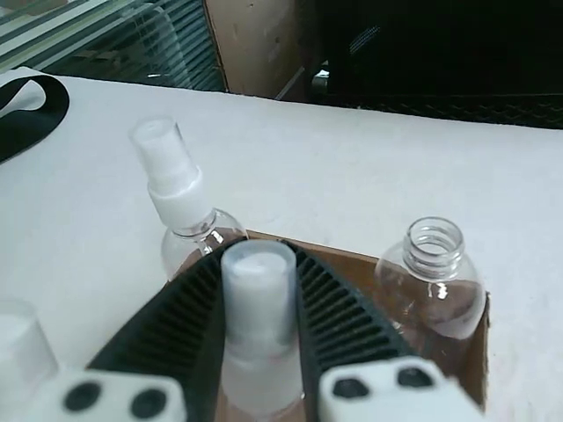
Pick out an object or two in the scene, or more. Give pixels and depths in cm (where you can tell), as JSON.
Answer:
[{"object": "capped bottle", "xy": [179, 206], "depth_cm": 15.9}, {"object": "open-necked bottle", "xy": [433, 273]}]

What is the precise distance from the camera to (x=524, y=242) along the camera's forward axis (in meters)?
0.28

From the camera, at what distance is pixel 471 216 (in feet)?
0.99

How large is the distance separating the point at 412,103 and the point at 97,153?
1.291 ft

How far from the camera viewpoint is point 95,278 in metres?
0.29

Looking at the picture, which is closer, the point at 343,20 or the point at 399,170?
the point at 399,170

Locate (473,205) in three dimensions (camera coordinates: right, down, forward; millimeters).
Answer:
(144, -5, 309)

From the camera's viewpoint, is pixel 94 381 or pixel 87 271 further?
pixel 87 271

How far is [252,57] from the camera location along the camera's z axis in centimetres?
122.9

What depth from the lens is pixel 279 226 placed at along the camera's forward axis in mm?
313

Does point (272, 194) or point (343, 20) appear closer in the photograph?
point (272, 194)

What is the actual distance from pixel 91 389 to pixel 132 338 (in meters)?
0.02

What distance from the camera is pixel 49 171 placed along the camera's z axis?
0.41 m

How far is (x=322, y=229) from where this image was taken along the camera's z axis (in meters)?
0.31

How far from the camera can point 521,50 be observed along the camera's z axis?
1.499 ft

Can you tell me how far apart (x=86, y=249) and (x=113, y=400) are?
0.28 meters

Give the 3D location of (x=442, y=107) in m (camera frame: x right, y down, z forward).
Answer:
(0.201, -0.136, 0.520)

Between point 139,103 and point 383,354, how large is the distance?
19.34 inches
